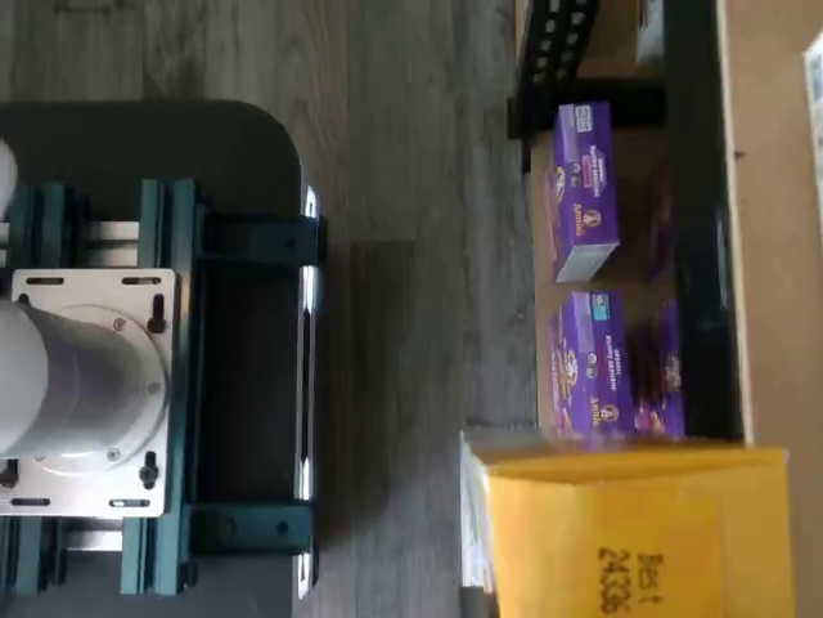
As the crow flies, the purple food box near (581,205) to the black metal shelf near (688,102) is 41.9 centimetres.
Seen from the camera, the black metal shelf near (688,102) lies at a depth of 32.0 centimetres.
